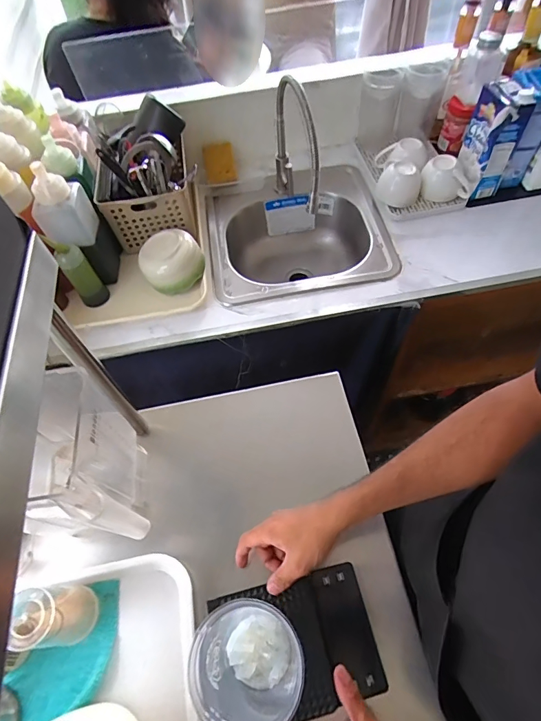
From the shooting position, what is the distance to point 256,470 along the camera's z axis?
65.9 cm

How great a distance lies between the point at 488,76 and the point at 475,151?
19.5cm

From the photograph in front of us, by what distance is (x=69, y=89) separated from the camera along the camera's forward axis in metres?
1.00

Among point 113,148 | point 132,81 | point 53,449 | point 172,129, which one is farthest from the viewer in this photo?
point 132,81

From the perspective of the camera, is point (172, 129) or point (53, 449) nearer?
point (53, 449)

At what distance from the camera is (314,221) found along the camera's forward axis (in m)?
0.96

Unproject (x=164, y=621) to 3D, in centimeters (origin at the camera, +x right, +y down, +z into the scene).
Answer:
(-12.9, 31.5, 49.7)

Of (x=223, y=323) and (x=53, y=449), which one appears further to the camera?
(x=223, y=323)

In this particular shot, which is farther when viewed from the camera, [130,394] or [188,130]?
[188,130]

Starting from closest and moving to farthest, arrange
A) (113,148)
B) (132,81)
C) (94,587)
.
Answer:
(94,587)
(113,148)
(132,81)

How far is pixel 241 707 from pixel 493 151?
3.125 feet

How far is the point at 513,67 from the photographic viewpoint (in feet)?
2.87

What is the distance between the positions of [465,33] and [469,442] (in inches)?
37.46

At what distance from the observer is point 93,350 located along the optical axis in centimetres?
72.8

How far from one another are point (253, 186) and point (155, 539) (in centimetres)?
74.2

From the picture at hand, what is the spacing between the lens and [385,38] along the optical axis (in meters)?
1.79

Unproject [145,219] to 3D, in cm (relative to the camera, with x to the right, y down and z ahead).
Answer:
(-24.0, -27.3, 78.2)

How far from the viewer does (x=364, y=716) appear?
0.41m

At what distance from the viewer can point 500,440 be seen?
391mm

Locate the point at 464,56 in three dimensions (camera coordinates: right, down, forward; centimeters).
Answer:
(39.4, -61.7, 80.9)

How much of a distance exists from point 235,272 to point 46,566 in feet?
1.88

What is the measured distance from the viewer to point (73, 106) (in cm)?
76.0

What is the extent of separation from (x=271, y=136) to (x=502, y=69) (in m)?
0.52
